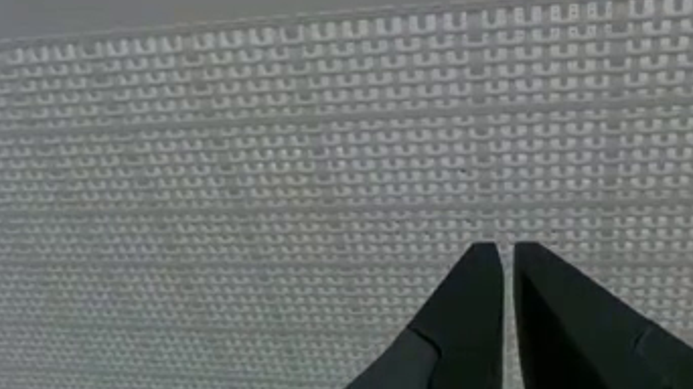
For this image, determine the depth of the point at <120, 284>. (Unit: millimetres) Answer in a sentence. The point at <120, 284> lies at roughly 222 mm from the camera.
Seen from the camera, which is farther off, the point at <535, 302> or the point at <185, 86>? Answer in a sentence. As for the point at <535, 302> and the point at <185, 86>, the farther away is the point at <185, 86>.
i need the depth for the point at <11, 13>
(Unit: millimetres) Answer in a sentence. The point at <11, 13> lies at roughly 183 mm from the camera.
